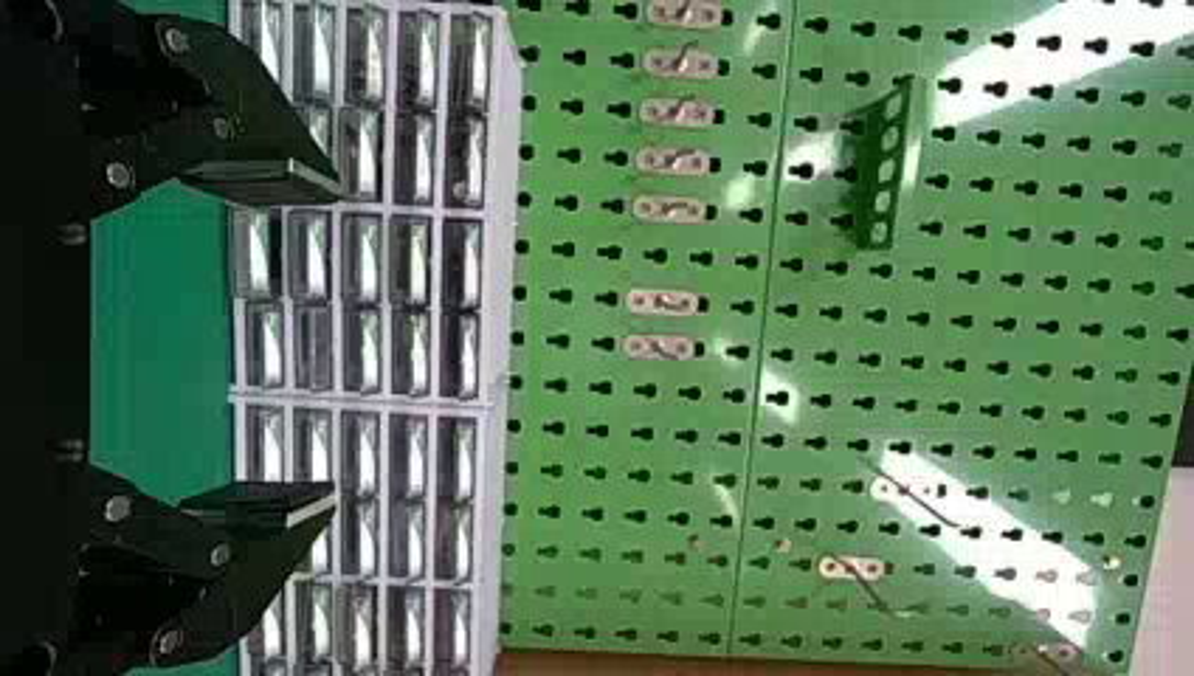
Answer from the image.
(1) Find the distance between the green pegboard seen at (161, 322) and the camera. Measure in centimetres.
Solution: 44.0 centimeters.
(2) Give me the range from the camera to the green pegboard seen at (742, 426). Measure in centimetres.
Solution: 71.5 centimeters.
